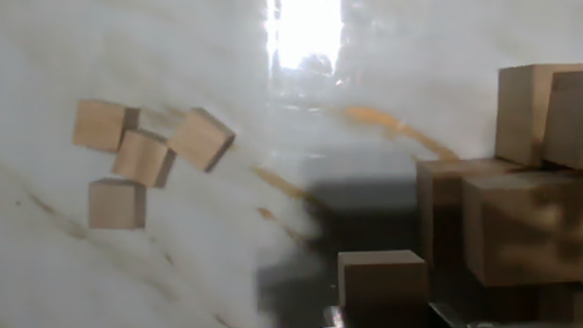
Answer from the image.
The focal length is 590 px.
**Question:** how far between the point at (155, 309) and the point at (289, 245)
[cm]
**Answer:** around 10.7 cm

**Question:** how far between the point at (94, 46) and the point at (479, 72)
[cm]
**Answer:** around 25.7 cm

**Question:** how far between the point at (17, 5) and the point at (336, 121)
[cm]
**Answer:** around 22.7 cm

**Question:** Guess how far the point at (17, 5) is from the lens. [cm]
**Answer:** around 39.9 cm

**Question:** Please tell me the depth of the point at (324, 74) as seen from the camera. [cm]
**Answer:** around 39.5 cm

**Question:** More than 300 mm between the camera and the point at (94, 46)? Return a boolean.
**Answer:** true

